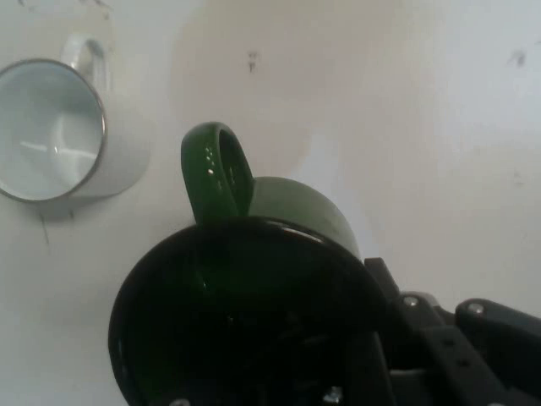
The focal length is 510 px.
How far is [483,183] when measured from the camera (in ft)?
1.104

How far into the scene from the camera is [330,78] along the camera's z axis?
13.80 inches

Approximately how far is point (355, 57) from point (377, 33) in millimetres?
21

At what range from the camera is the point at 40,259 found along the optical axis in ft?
1.273

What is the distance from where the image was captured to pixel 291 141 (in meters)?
0.356

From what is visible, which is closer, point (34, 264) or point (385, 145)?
point (385, 145)

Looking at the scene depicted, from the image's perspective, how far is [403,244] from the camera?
345mm

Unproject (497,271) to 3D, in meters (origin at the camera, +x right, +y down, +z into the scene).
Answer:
(0.147, 0.045, 0.336)

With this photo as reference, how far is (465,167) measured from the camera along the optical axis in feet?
1.109

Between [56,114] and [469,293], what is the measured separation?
0.315 metres

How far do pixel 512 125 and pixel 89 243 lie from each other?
30.5 centimetres

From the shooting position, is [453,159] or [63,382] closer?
[453,159]

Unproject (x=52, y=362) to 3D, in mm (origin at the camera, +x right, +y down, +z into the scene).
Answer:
(-164, 120, 387)

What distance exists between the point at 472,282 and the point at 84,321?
0.277 meters

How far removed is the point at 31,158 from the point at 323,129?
203 millimetres

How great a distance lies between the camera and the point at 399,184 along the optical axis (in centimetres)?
34.5

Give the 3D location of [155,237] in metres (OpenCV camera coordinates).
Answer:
(-0.084, 0.026, 0.373)

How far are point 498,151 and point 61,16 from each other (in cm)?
32.3

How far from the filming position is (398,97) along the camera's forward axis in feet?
1.128

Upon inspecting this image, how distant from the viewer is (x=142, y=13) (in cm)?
37.1
